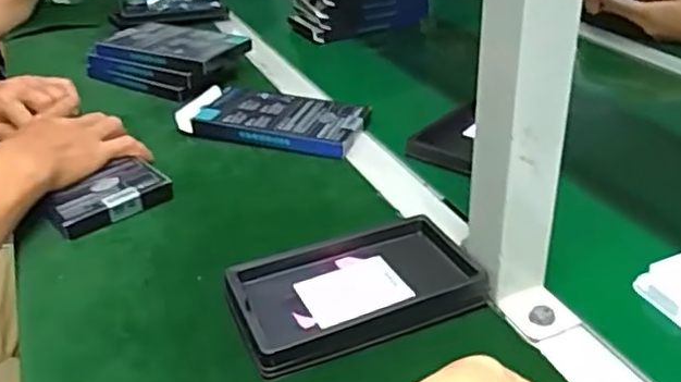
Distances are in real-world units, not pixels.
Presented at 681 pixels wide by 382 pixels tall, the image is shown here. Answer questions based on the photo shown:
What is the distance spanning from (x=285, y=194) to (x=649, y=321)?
31.0 centimetres

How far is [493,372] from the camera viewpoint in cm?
26.3

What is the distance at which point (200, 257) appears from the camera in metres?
0.527

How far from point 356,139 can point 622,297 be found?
306 mm

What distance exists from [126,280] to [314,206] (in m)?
0.162

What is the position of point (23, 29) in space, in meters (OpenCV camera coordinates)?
(-0.505, -0.256, 1.091)

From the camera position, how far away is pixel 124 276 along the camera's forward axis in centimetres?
51.2

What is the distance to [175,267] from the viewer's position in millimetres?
520

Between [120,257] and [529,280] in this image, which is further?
[120,257]

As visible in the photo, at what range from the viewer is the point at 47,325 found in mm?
471

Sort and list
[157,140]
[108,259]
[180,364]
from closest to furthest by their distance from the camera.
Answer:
[180,364] < [108,259] < [157,140]

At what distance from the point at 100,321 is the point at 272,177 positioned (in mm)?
225

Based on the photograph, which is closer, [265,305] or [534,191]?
[534,191]

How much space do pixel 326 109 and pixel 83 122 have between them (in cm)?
24.2

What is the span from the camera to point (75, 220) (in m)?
0.558

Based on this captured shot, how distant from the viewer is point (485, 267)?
1.510 ft

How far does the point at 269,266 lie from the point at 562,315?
0.668 feet

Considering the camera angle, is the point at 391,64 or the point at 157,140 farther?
the point at 391,64

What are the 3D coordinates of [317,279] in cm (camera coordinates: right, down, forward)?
(-1.6, 6.2, 48.2)

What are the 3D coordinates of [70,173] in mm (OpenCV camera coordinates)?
(-227, -15, 577)

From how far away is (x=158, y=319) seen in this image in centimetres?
46.5

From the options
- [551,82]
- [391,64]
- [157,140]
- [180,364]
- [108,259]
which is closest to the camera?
[551,82]

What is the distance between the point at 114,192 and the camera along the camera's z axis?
58.6 centimetres
